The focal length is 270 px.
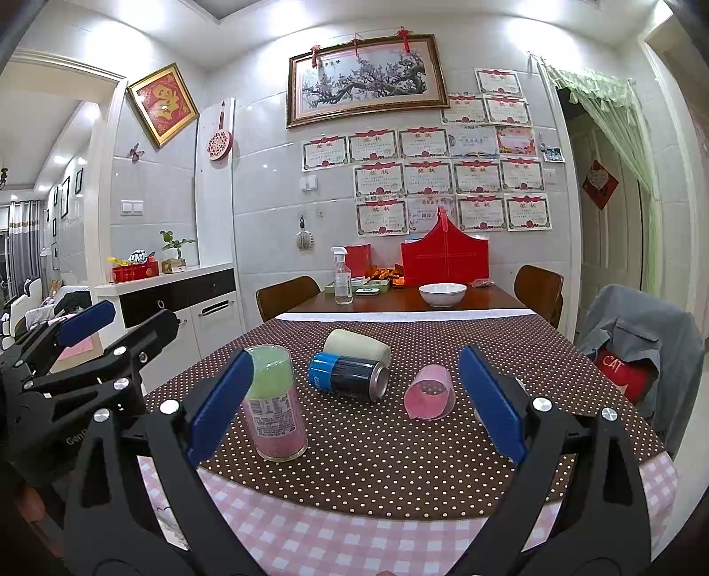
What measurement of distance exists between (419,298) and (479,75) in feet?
4.471

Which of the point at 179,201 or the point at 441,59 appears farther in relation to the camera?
the point at 179,201

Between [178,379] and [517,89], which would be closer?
[178,379]

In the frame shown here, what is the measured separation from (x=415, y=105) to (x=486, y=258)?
3.013ft

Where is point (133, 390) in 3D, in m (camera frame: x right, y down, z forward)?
(-0.093, 0.048, 0.078)

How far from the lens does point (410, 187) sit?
1.388m

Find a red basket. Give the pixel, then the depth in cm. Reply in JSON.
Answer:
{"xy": [446, 262], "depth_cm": 120.3}

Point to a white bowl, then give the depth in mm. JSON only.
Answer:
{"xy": [442, 295], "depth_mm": 841}

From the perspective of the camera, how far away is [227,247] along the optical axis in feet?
5.543

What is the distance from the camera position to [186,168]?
160.3 cm

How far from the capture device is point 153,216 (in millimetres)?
1343

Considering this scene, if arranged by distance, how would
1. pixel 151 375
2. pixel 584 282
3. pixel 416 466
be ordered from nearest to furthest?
pixel 416 466
pixel 151 375
pixel 584 282

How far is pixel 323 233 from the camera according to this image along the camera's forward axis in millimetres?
1538

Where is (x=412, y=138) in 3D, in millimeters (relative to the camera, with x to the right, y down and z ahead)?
(309, -747, 1343)

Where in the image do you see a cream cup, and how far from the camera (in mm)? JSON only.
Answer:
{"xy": [357, 348], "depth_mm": 451}

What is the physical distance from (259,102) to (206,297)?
1.337m

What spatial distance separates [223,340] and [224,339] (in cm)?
1.6

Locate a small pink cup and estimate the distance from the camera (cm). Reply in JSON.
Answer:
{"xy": [429, 392], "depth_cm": 33.1}

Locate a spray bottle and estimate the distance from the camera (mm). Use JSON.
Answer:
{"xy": [342, 277], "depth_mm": 1038}

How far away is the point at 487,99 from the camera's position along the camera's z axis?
3.923 ft

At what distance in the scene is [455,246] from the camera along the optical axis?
3.862ft

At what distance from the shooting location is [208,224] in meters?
1.704
